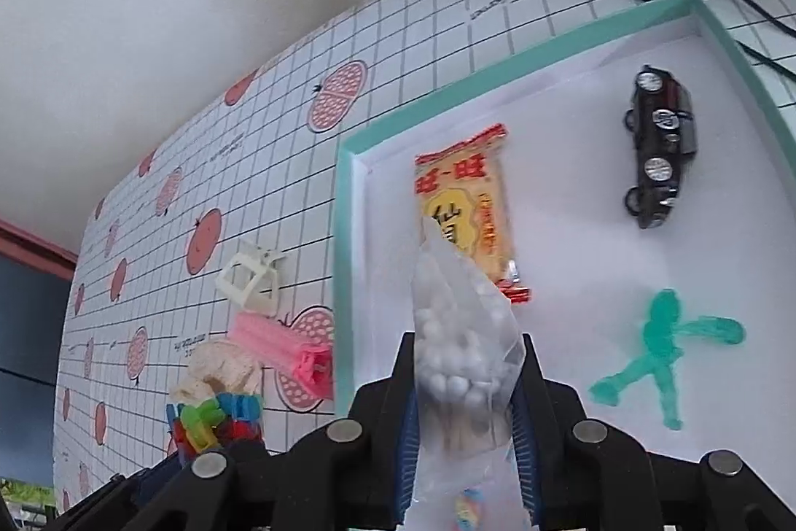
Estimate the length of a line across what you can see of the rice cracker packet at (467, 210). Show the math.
True span: about 3.9 cm
Endpoints: (425, 215), (505, 207)
Span in the image = sqrt((505 - 425)^2 + (215 - 207)^2) = 80 px
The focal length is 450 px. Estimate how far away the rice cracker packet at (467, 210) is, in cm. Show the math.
Distance = focal length * true span / span in the image = 450 * 3.9 / 80 = 21.9 cm
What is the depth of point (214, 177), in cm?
43.3
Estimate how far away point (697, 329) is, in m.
0.158
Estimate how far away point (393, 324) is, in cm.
24.0
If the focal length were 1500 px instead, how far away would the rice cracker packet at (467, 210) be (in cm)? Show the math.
Distance = focal length * true span / span in the image = 1500 * 3.9 / 80 = 73.1 cm
